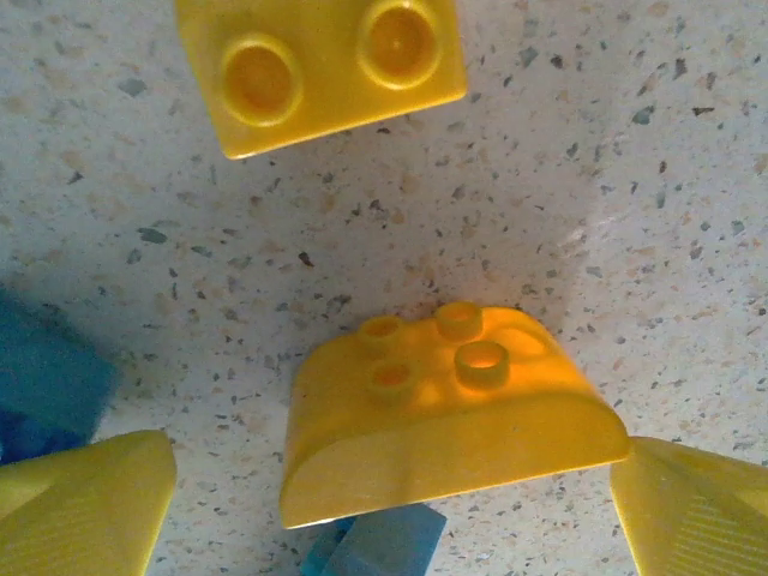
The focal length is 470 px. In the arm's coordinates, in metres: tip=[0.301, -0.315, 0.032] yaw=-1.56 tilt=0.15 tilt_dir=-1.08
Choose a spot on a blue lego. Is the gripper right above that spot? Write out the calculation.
Blue lego: at (42, 384)
Going straight down, the gripper lands at: (390, 458)
Gap right in the image ≈ -0.061 m
Gap up in the image ≈ 0.021 m
Image right, in the arm's axes = (cos(yaw), sin(yaw)) = (cos(-1.56), sin(-1.56)) = (0.011, -1.000)
Image up, in the arm's axes = (-sin(yaw), cos(yaw)) = (1.000, 0.011)
Move = gap right × image right + gap up × image up = -0.061 × (0.011, -1.000) + 0.021 × (1.000, 0.011) = (0.020, 0.061) m
Goal = tip + move = (0.301, -0.315) + (0.020, 0.061) = (0.321, -0.254) m
Length of the move = √(0.020² + 0.061²) = 0.064 m
Lined up (within 0.02 m)? 0.064 ≥ 0.02, so no
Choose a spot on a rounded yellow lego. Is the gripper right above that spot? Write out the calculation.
Rounded yellow lego: at (444, 420)
Going straight down, the gripper lands at: (390, 458)
Gap right in the image ≈ 0.007 m
Gap up in the image ≈ 0.019 m
Image right, in the arm's axes = (cos(yaw), sin(yaw)) = (cos(-1.56), sin(-1.56)) = (0.011, -1.000)
Image up, in the arm's axes = (-sin(yaw), cos(yaw)) = (1.000, 0.011)
Move = gap right × image right + gap up × image up = 0.007 × (0.011, -1.000) + 0.019 × (1.000, 0.011) = (0.019, -0.007) m
Goal = tip + move = (0.301, -0.315) + (0.019, -0.007) = (0.320, -0.322) m
Length of the move = √(0.019² + (-0.007)²) = 0.02025 m
Lined up (within 0.02 m)? 0.02025 ≥ 0.02, so no
